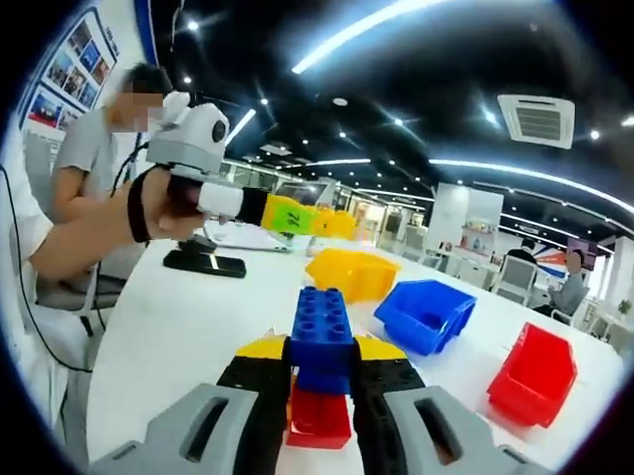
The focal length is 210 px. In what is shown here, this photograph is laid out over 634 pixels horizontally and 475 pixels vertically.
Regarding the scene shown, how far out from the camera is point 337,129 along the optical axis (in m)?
3.789

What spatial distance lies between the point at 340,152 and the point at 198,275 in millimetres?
4870

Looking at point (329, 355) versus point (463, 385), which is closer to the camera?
point (329, 355)

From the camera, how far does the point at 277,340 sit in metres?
0.097

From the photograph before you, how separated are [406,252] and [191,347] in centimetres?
301.7

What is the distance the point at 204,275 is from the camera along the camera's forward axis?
0.338 meters

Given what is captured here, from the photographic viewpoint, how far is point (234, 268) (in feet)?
1.265

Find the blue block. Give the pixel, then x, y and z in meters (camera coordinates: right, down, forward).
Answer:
[320, 331], at (0.001, 0.050, 0.104)

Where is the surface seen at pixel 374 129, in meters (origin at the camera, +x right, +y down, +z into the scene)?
(1.042, -1.990, 3.418)

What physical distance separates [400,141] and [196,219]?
4.165 metres

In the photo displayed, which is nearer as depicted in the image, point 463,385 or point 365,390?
point 365,390

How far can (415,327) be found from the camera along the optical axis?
0.247 meters

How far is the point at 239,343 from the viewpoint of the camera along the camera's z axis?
0.663 feet

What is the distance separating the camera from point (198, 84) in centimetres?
266.2

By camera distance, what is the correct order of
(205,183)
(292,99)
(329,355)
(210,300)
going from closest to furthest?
(329,355) < (205,183) < (210,300) < (292,99)

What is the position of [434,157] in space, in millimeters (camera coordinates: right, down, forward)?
(2370, -1630, 3589)

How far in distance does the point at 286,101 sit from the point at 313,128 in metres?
0.939

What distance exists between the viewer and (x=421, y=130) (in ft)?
9.509
